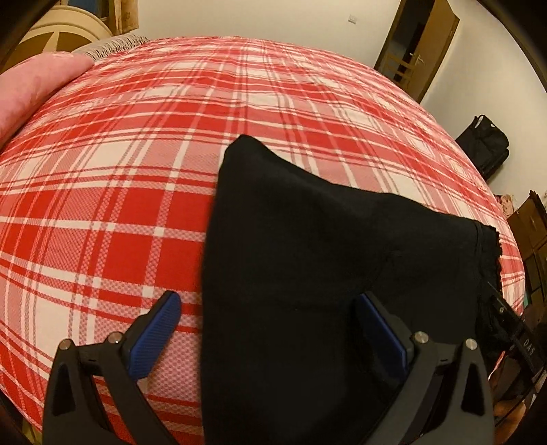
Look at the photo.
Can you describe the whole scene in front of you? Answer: A piece of black fabric, which looks like a garment, lies spread out on a bed with a red and white checked cover. Dark gripper fingers reach in from the bottom of the view. Beyond the bed there is a pale wall, a pink pillow at the left and a dark bag-like item at the right.
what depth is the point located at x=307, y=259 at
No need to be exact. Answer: 122 mm
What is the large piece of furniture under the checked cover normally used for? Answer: Sleeping or resting on.
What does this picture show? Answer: It shows a black cloth item lying on a bed with a red and white checked cover, with gripper fingers close to it.
